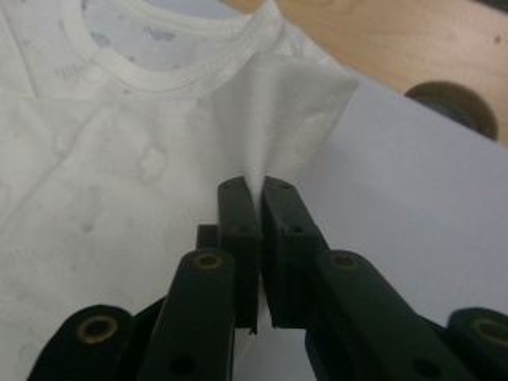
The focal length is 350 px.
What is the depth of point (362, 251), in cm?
13.5
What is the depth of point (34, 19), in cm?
18.2
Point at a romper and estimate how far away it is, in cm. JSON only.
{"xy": [83, 173], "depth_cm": 14.8}
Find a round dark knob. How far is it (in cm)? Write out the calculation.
Position in the image: (454, 102)
Endpoints: (420, 84), (497, 122)
Apparent size = sqrt((497 - 420)^2 + (122 - 84)^2) = 86 px
True size ≈ 4.1 cm
Distance = focal length * true size / apparent size = 350 * 4.1 / 86 = 16.7 cm
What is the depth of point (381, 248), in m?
0.136
